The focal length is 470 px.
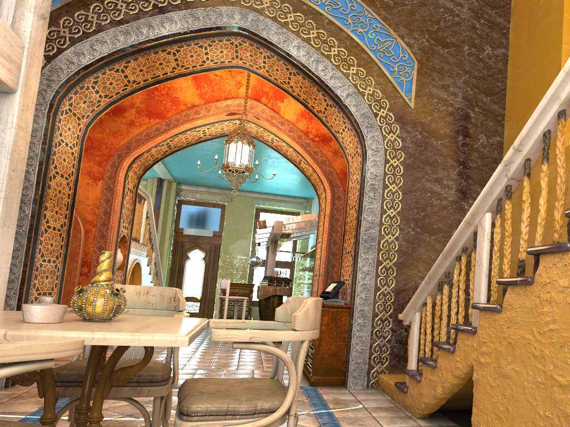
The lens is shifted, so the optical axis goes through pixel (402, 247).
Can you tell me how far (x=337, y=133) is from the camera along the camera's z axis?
710 centimetres

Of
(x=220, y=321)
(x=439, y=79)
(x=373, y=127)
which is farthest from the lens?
(x=439, y=79)

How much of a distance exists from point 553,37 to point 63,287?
700 cm

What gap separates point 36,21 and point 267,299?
24.2ft

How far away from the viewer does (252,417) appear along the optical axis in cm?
227

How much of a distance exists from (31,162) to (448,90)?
16.7 feet

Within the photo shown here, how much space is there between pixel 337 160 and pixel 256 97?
189 cm

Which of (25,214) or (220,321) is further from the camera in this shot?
(25,214)

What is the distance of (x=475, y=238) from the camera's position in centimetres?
402

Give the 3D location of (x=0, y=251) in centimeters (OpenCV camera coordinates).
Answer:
(-279, 3, 332)

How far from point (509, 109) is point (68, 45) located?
18.3ft

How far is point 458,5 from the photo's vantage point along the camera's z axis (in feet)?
22.7

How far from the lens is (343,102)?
627 centimetres

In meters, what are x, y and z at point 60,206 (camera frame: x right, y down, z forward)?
(-4.13, -0.50, 5.77)

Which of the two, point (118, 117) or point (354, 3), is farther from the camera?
point (118, 117)

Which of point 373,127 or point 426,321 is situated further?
point 373,127

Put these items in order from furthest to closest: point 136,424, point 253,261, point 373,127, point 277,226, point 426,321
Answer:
point 253,261 > point 277,226 > point 373,127 > point 426,321 > point 136,424

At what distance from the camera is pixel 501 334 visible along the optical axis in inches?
130

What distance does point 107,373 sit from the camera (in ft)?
7.24

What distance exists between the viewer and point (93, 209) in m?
8.13

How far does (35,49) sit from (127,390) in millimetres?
2681

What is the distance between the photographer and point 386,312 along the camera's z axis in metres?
6.24

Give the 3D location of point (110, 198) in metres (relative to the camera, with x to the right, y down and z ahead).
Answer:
(-5.00, -0.85, 8.19)
